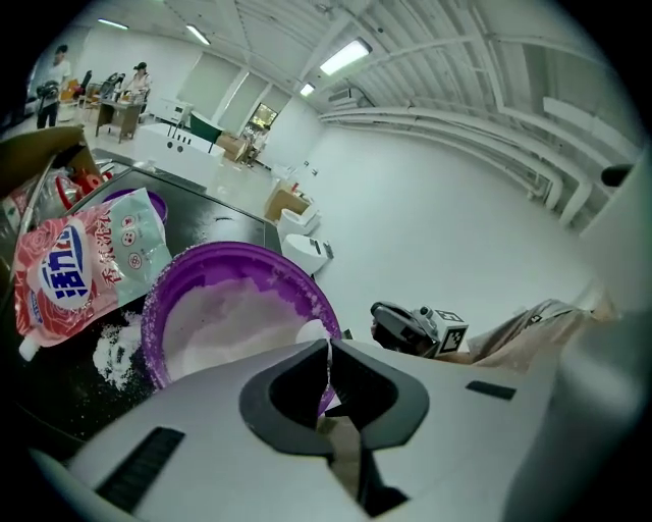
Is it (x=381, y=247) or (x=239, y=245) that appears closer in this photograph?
(x=239, y=245)

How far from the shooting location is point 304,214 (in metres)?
2.711

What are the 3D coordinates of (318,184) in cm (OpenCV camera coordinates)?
(-14.8, -177.1, 317.4)

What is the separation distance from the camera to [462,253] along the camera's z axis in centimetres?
102.8

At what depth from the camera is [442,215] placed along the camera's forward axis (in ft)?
3.987

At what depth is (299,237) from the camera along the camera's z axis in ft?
6.844

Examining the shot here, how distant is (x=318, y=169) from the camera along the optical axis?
3.419 metres

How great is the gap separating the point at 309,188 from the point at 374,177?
6.190 ft

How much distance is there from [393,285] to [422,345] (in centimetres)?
130.2

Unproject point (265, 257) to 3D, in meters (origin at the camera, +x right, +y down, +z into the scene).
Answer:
(-0.064, -0.007, 0.159)

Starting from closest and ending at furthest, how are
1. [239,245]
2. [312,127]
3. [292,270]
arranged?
[239,245]
[292,270]
[312,127]

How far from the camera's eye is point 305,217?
2640mm

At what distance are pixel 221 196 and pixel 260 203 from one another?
81.9 cm

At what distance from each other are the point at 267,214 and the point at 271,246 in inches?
100.97

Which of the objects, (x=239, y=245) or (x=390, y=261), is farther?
(x=390, y=261)

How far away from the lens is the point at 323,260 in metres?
2.131

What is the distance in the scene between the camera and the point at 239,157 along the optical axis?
11.456 feet

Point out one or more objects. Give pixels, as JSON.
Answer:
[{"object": "thin white scoop", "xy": [310, 332]}]
